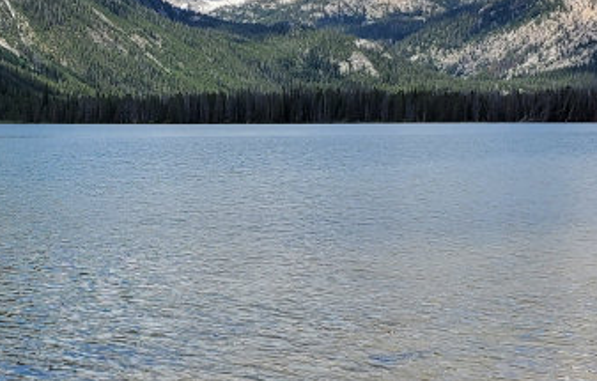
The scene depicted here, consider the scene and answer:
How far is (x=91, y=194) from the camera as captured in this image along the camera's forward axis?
63587mm

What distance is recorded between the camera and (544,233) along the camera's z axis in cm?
4345

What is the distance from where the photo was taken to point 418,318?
2597 centimetres

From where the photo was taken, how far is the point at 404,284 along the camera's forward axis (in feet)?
102

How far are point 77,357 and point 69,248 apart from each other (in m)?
18.1

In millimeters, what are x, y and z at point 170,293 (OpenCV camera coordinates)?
(-4200, 3367, 29438)

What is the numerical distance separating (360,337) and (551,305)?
7.21m

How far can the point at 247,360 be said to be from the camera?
2116cm

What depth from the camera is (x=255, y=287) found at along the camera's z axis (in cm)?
3031

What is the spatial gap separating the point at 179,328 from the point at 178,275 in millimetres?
8296

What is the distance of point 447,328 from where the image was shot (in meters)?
24.5

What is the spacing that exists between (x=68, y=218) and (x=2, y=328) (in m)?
25.8

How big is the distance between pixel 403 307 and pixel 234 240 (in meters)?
15.3

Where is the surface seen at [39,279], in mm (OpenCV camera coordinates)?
(-9280, 3161, 32082)

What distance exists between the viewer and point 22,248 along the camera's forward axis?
3893 cm

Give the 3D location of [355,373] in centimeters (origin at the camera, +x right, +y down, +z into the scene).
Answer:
(128, 410, 2023)

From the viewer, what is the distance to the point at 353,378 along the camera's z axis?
19.8 meters

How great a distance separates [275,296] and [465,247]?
13.2 metres
